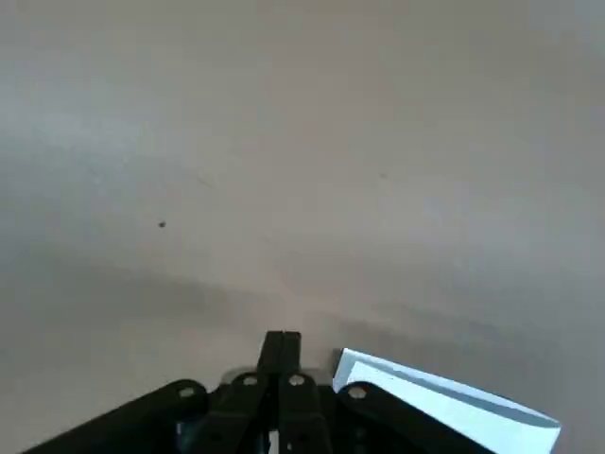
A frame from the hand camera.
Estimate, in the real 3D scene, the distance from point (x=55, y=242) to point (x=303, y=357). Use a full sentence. The segment joining point (x=55, y=242) and point (x=303, y=357) has a length of 170mm.
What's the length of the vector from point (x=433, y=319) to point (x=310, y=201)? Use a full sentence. Point (x=433, y=319) and point (x=310, y=201) are 111mm apart.
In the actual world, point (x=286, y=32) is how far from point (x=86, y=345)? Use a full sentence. The 3D distance between point (x=286, y=32) and point (x=86, y=345) comes to 230mm.
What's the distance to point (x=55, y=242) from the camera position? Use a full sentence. The depth of point (x=55, y=242) is 222mm.
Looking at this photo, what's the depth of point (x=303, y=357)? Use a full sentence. In this image, the depth of point (x=303, y=357) is roughly 236mm.
